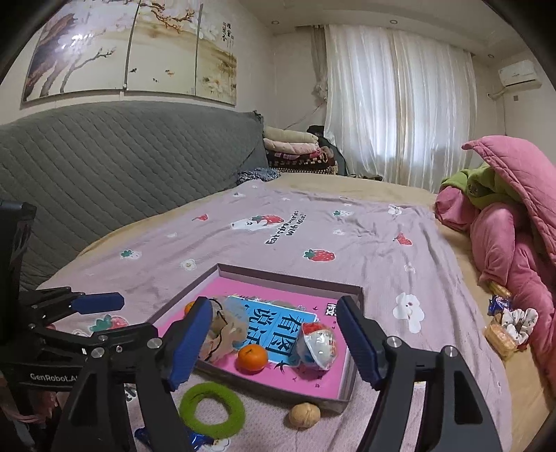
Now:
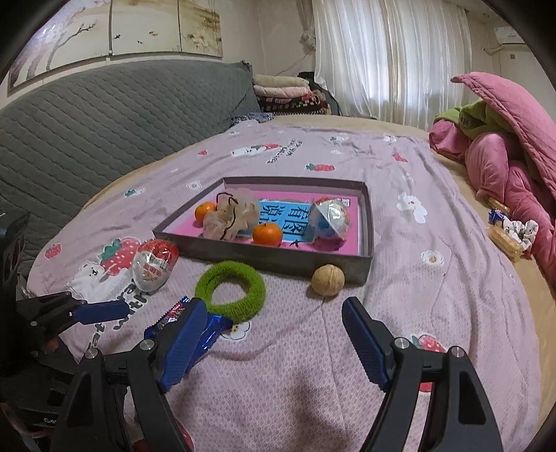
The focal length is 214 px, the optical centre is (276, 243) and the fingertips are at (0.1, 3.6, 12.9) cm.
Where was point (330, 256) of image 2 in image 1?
[309, 397]
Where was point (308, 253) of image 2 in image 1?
[288, 392]
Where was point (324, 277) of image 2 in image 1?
[299, 418]
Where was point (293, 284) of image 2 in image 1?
[272, 411]
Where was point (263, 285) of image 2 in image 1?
[243, 410]
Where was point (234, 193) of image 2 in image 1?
[224, 304]
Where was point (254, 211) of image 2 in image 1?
[240, 330]
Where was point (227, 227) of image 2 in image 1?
[212, 349]
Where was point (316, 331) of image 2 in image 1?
out of view
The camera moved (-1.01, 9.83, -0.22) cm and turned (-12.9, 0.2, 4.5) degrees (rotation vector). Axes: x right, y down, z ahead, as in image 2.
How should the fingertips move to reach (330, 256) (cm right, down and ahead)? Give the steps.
In image 1: (309, 397)
Lens distortion: too large to triangulate
Depth ≈ 20.6 cm
Right of the camera ≈ 5.4 cm
Down from the camera ≈ 1.2 cm
From the fingertips = (right, down, depth) - fingertips = (5.4, 1.2, 20.6) - (0.1, 3.6, 12.9) = (5.3, -2.4, 7.7) cm
Between the fingers? no
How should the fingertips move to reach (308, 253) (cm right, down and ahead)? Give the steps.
In image 1: (288, 392)
Lens distortion: too large to triangulate
Depth ≈ 21.3 cm
Right of the camera = (x - centre x) · depth / focal length = (308 - 276) · 21.3 / 214 = 3.2 cm
Down from the camera = (y - centre y) · depth / focal length = (253 - 243) · 21.3 / 214 = 1.0 cm
From the fingertips = (right, down, depth) - fingertips = (3.2, 1.0, 21.3) - (0.1, 3.6, 12.9) = (3.1, -2.6, 8.4) cm
Between the fingers? no
